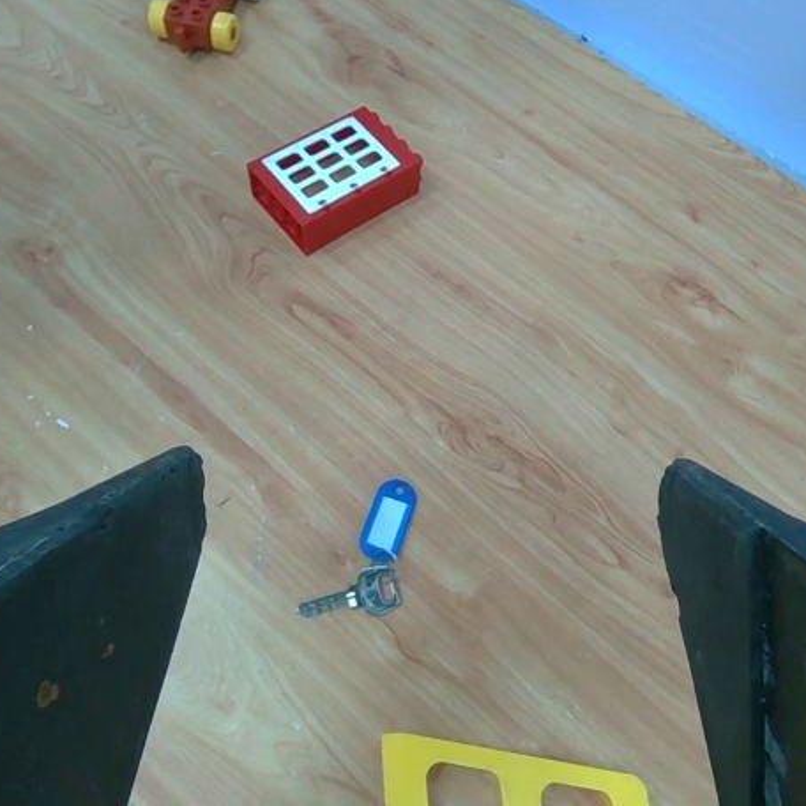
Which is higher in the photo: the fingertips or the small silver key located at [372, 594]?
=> The fingertips.
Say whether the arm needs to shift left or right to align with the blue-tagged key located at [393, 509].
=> Left.
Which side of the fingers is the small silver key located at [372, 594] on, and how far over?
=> Left by 4.1 cm.
